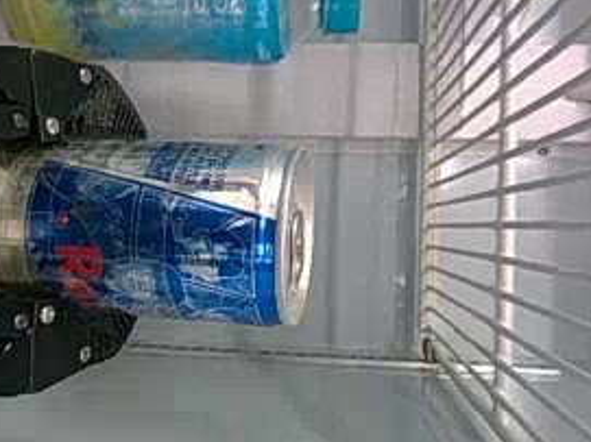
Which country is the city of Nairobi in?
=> Kenya
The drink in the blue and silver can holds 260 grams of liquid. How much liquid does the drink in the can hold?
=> 260 grams
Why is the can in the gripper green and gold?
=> It's actually blue and silver.
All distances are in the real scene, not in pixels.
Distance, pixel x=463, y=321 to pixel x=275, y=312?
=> Roughly 32.2 cm in a straight line.
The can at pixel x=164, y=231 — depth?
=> 12.4 cm, roughly.
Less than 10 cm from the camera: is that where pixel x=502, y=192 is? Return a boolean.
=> false
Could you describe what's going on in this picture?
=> A black gripper is holding a blue and silver drink can that appears sideways in the view. Next to it is a bottle with a teal cap and bright teal and yellow colouring. A white wire rack runs down the right side, against a pale, whitish background.
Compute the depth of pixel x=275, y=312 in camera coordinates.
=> 13.1 cm or so.
